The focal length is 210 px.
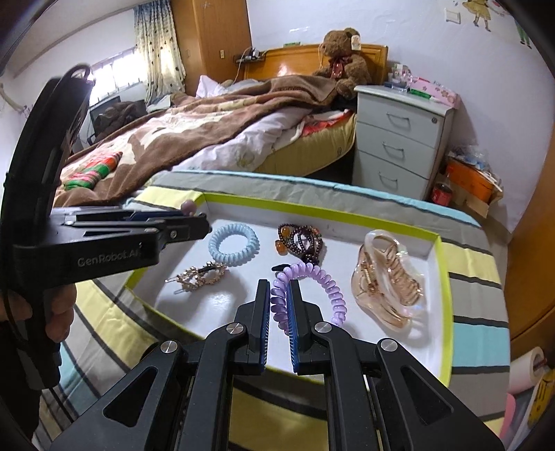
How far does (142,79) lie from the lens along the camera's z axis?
164.4 cm

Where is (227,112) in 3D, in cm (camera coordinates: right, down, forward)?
(-24.2, -60.2, 93.3)

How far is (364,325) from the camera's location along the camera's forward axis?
0.151m

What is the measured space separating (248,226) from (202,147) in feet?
1.512

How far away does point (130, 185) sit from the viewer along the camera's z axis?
0.472 metres

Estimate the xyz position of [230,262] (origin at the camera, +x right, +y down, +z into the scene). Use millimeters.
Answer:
(-44, 28, 204)

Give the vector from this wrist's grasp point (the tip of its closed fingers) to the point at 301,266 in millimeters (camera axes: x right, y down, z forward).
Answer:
(15, -16, 3)

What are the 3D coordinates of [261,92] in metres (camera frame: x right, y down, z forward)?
(-0.084, -0.807, 1.039)

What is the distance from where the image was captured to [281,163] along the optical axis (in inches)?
28.72

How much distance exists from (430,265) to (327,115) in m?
0.867

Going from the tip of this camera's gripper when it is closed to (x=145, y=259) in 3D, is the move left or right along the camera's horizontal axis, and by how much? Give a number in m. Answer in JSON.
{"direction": "left", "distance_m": 0.065}

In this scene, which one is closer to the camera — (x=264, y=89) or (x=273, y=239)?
(x=273, y=239)

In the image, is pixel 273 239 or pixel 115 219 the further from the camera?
pixel 273 239

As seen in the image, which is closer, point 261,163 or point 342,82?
point 261,163

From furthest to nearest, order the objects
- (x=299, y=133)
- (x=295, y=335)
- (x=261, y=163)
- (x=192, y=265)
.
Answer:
1. (x=299, y=133)
2. (x=261, y=163)
3. (x=192, y=265)
4. (x=295, y=335)

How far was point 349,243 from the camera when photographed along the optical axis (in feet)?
0.696

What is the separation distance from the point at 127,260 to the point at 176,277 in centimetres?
12.2

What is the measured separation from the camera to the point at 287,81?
87.7 cm

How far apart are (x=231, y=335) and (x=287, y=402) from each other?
0.319 ft

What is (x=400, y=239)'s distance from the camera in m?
0.190

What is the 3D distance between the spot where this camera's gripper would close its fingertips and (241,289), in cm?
6.7

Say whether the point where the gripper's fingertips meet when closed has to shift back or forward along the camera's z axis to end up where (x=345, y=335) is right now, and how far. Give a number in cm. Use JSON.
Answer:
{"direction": "back", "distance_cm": 6.0}

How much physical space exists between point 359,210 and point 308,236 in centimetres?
8.6

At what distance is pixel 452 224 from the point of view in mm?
215

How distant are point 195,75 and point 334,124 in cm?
179.2

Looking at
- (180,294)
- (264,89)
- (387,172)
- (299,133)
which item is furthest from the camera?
(264,89)

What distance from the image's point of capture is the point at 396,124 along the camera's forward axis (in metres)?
0.663
